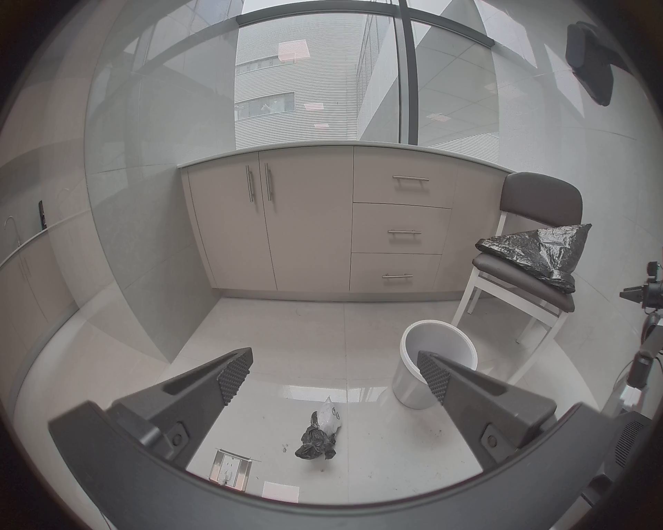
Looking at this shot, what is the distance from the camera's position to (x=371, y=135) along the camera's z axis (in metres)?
0.975

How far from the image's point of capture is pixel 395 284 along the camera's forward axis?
0.875 m

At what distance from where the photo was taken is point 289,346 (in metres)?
0.740

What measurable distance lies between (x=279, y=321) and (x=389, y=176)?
836 mm

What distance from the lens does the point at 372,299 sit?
99.6 cm

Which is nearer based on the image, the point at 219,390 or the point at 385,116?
the point at 219,390

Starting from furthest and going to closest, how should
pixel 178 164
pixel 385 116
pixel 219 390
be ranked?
1. pixel 385 116
2. pixel 178 164
3. pixel 219 390

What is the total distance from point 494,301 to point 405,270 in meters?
0.783

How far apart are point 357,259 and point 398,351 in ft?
1.480

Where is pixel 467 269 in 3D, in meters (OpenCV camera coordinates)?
(0.730, 0.022, 0.821)

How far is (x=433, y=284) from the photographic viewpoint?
87.1 cm

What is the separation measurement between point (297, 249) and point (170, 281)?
0.604m

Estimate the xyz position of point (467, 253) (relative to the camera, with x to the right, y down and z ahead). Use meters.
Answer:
(0.695, -0.063, 0.775)

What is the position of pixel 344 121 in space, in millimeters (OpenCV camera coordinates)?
(84, -926, 953)

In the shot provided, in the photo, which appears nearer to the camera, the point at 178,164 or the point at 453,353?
the point at 453,353

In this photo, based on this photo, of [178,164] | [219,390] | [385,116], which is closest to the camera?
[219,390]

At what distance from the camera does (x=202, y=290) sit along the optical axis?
845 mm

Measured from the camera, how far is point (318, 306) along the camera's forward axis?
3.216ft

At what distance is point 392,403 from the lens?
1.653ft

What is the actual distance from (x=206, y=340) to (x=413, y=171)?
3.944ft

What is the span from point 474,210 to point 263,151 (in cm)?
95.5

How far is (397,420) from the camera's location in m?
0.447
